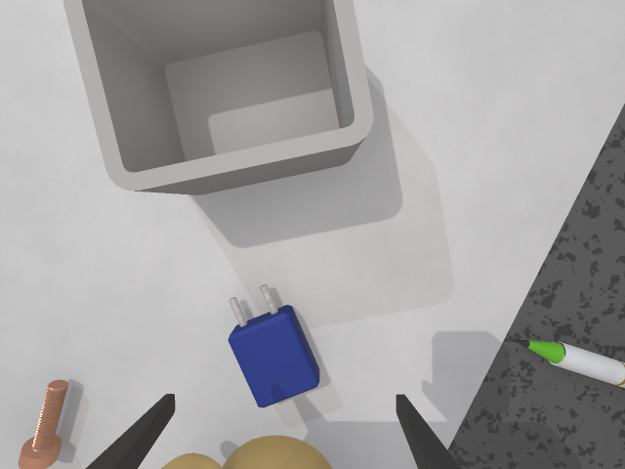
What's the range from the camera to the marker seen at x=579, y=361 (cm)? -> 17.9 centimetres.
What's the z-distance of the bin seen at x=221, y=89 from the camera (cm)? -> 18.0 centimetres.
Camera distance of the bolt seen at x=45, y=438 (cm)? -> 19.1 centimetres.
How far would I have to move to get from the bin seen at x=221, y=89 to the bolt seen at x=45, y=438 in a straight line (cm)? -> 22.5 centimetres.
